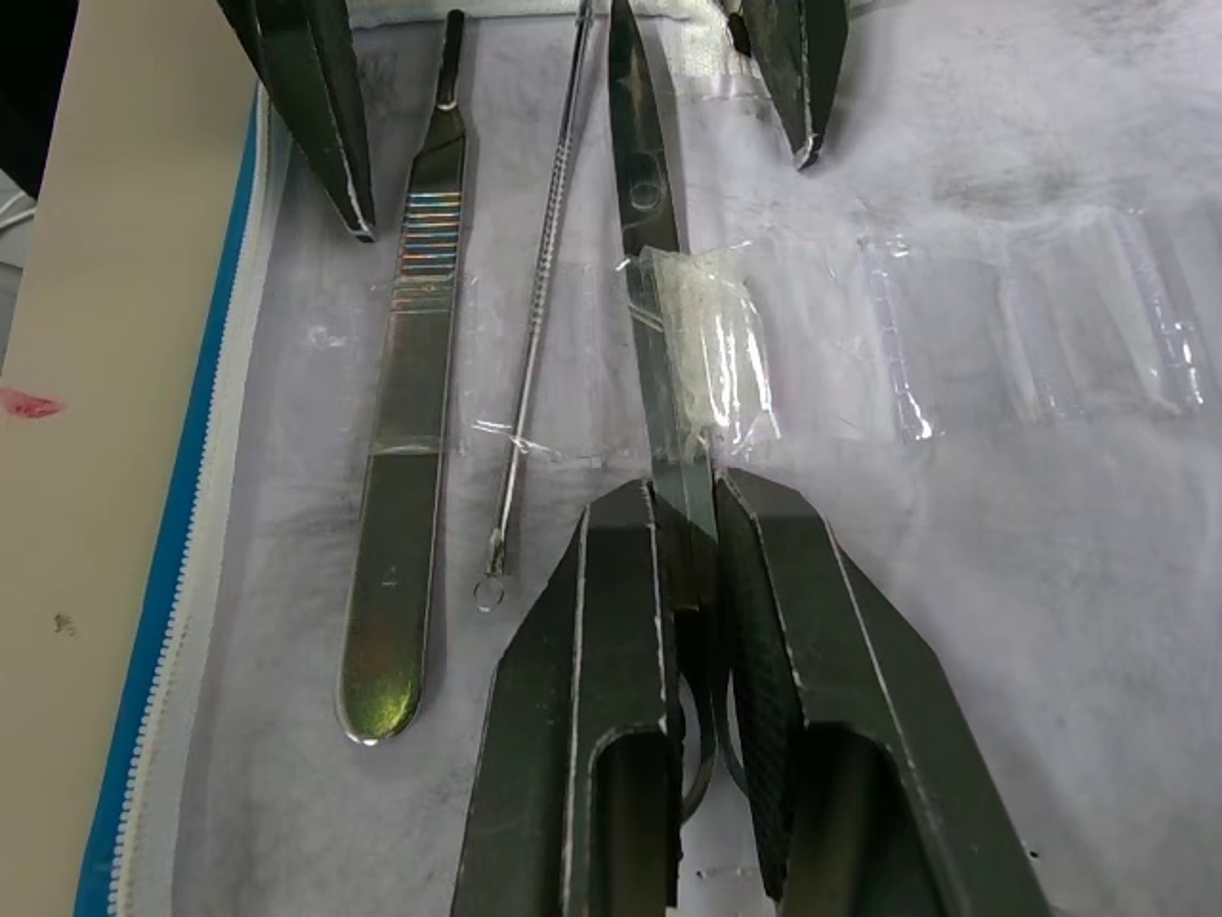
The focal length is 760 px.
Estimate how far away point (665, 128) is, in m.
0.128
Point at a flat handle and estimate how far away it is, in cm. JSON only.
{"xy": [405, 442], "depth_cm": 10.8}
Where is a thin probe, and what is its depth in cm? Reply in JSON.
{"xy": [539, 287], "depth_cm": 11.7}
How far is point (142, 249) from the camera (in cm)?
12.5
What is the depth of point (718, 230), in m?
0.120
